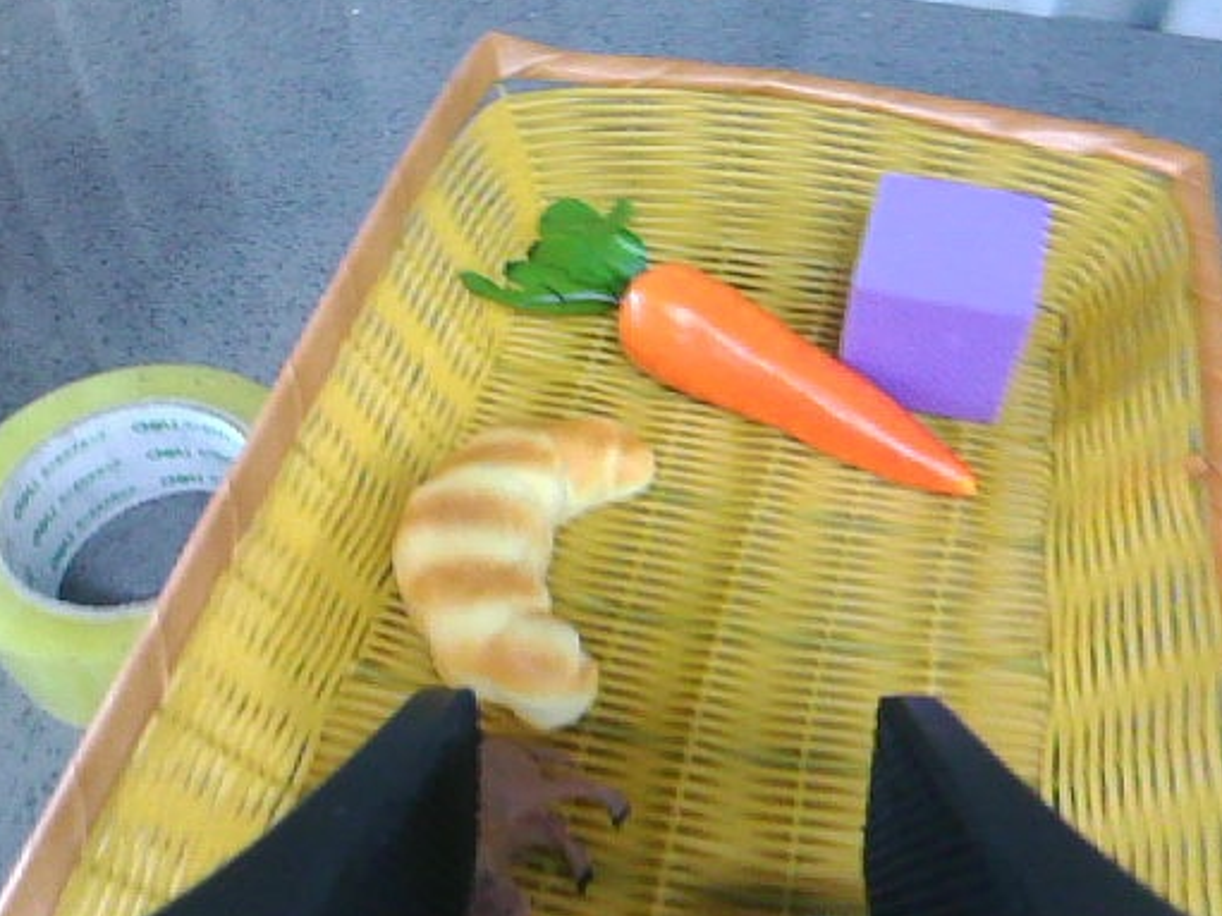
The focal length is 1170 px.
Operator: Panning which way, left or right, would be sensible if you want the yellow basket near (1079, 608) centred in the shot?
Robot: Right
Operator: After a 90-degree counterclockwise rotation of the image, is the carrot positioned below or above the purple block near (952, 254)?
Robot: Below
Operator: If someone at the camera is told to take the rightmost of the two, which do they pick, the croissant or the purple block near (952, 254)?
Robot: The purple block
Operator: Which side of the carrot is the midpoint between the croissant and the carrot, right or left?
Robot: Left
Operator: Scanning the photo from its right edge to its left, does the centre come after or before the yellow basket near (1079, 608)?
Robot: After
